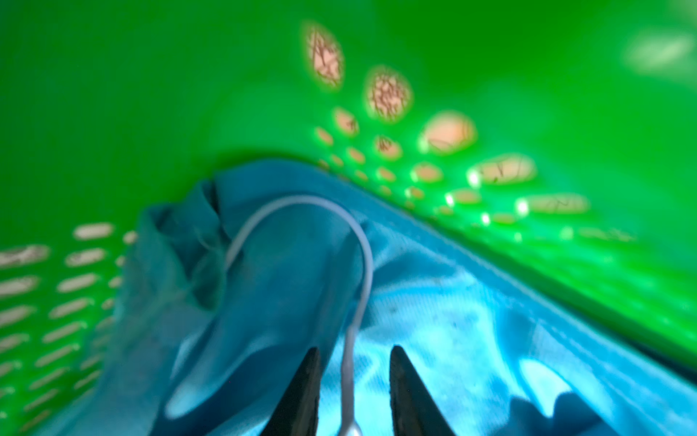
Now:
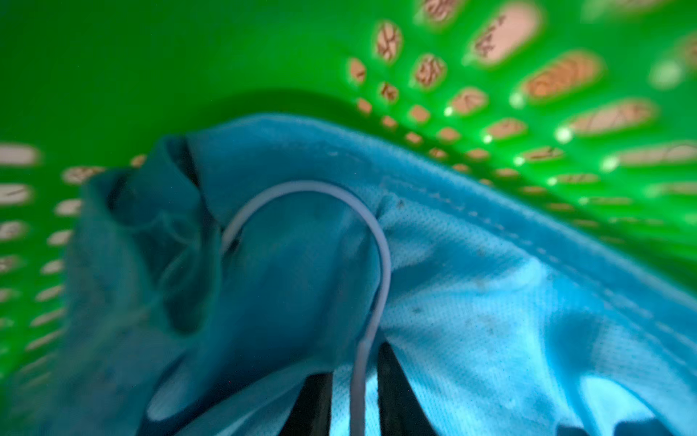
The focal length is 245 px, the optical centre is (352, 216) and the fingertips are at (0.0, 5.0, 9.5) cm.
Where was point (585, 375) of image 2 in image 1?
[522, 358]
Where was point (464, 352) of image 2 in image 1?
[433, 341]
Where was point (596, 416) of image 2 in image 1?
[536, 392]
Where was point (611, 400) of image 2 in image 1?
[545, 379]
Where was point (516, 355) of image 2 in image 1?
[477, 346]
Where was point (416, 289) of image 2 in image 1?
[390, 282]
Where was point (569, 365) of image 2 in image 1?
[512, 350]
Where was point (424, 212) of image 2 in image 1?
[389, 230]
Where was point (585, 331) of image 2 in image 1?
[522, 323]
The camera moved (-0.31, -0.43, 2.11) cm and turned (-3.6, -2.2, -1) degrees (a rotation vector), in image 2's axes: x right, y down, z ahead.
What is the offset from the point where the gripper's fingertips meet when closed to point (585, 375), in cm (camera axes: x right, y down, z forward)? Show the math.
In image 1: (522, 358)
Lens distortion: small
With the camera's turn undone = (522, 358) rotated by (3.6, 2.2, 1) degrees = (528, 345)
Parallax in x = 528 − 585 = -57 px
Pixels from centre = 528 − 352 = 176 px
Depth = (focal length × move right − pixels from centre × move ahead) / parallax = (245 × (-0.31) − 176 × 2.11) / (-57) = (-75.95 − 371.36) / (-57) = -447.31 / (-57) = 7.8 cm
Right of the camera ≈ 7.5 cm
Down from the camera ≈ 4.8 cm
From the fingertips = (right, down, depth) − fingertips = (7.5, 4.8, 7.8) − (0.0, 5.0, 9.5) = (7.5, -0.2, -1.7) cm
Would closing now pinch that exact spot? no
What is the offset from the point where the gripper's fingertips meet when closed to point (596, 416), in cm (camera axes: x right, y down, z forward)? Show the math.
In image 1: (536, 392)
Lens distortion: small
With the camera's turn undone = (536, 392) rotated by (3.6, 2.2, 1) degrees = (540, 377)
Parallax in x = 540 − 596 = -56 px
Pixels from centre = 540 − 352 = 188 px
Depth = (focal length × move right − pixels from centre × move ahead) / parallax = (245 × (-0.31) − 188 × 2.11) / (-56) = (-75.95 − 396.68) / (-56) = -472.63 / (-56) = 8.4 cm
Right of the camera ≈ 8.4 cm
Down from the camera ≈ 6.5 cm
From the fingertips = (right, down, depth) − fingertips = (8.4, 6.5, 8.4) − (0.0, 5.0, 9.5) = (8.4, 1.5, -1.1) cm
Would closing now pinch that exact spot? no
